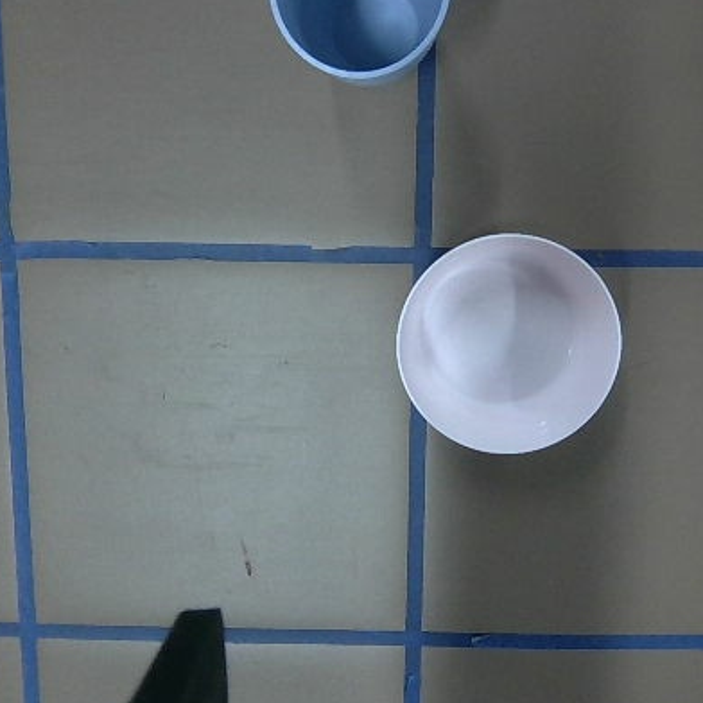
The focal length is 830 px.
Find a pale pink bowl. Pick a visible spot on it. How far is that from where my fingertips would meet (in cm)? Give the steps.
Where the fingertips would meet: at (472, 622), depth ≈ 16.0 cm
Pale pink bowl: at (508, 343), depth ≈ 48.5 cm
Ahead = object depth − fingertip depth = 48.5 − 16.0 = 32.5 cm
Right of the fingertips ≈ 4.6 cm
Down from the fingertips ≈ -4.6 cm
Straight-line distance = √(ahead² + right² + down²) = √(32.5² + 4.6² + (-4.6)²) = 33.1 cm
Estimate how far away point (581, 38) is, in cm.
45.9
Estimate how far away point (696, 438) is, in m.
0.495
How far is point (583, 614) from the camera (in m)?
0.514
